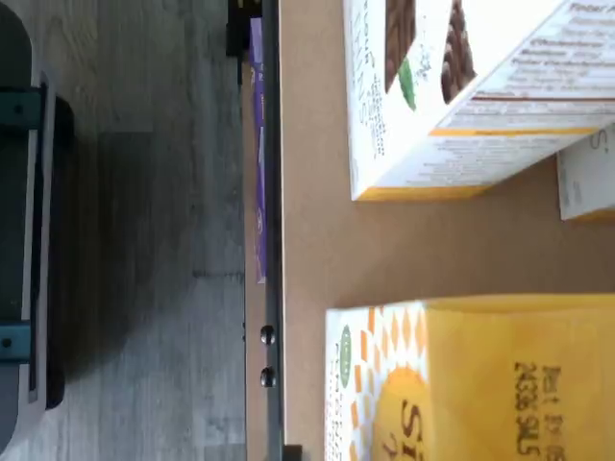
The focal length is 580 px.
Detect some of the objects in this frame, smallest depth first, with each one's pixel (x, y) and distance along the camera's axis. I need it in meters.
yellow box: [528, 376]; 0.106 m
white box: [447, 98]; 0.135 m
white box: [586, 168]; 0.239 m
black plastic cart: [36, 125]; 0.596 m
purple box: [256, 54]; 0.731 m

